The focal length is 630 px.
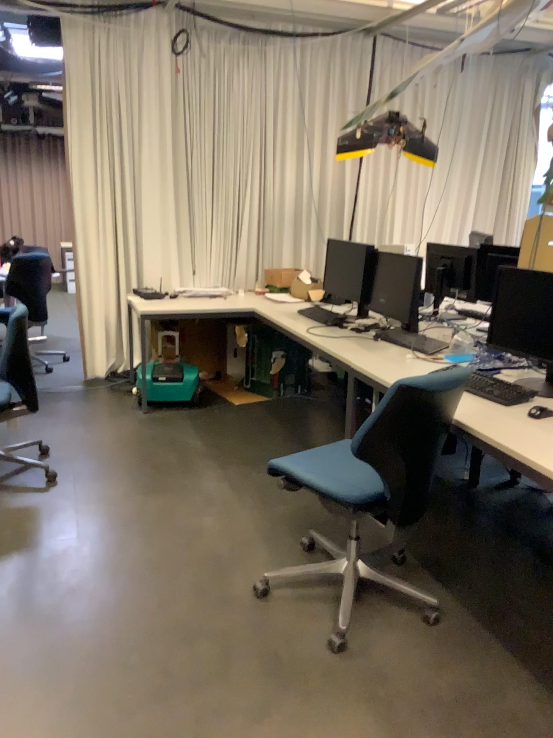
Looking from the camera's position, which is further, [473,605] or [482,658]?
[473,605]

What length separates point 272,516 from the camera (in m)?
3.02

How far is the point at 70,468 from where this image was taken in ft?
11.2

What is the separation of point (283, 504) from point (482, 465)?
1.18 m

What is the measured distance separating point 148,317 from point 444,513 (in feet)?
8.74

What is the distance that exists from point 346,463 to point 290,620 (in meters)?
0.61

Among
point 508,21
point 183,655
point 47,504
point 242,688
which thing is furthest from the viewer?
point 508,21

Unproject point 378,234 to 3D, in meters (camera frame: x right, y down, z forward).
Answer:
(0.82, -1.07, 4.99)

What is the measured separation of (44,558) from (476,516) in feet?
6.50

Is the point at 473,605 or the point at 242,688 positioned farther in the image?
the point at 473,605

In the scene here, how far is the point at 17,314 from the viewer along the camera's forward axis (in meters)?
3.14

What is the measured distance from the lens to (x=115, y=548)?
2672 mm

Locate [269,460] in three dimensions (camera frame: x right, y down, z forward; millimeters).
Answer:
(-33, 422, 2912)

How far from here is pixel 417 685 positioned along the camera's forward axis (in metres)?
1.98

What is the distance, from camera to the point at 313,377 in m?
4.76

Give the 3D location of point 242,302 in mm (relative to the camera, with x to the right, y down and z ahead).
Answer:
(-244, -479, 4535)

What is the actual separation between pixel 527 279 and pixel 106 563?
2.10 m

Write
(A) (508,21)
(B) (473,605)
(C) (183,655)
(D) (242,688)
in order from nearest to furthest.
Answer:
(D) (242,688) → (C) (183,655) → (B) (473,605) → (A) (508,21)

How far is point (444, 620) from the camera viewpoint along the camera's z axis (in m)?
2.28

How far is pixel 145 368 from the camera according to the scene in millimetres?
4562

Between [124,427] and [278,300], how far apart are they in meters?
1.49

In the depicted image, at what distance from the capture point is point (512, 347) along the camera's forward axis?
8.82 ft
